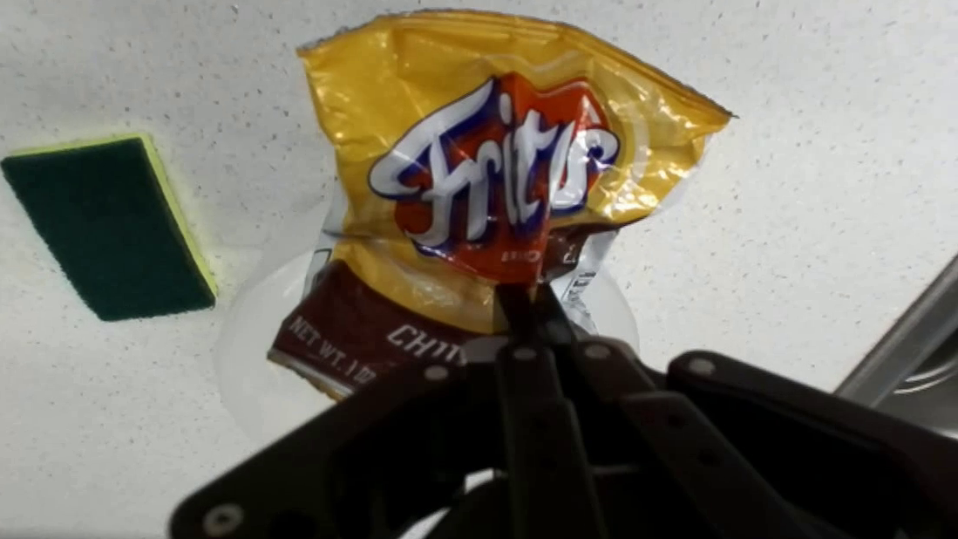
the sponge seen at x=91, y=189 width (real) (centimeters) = 7.2
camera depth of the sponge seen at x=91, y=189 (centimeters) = 31.2
